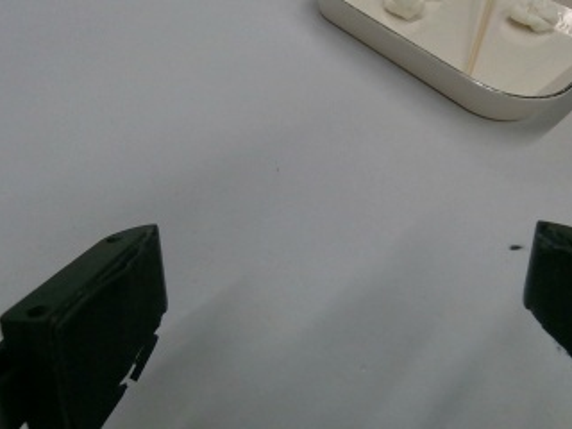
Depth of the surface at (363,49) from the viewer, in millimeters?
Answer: 204 millimeters
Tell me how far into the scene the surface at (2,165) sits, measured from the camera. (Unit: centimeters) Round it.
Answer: 15 centimeters
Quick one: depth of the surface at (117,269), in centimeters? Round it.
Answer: 7 centimeters
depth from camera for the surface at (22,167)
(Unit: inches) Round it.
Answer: 6 inches
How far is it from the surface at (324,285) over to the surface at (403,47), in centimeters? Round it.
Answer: 12 centimeters
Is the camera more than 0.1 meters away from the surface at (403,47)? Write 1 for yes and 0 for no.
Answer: 1
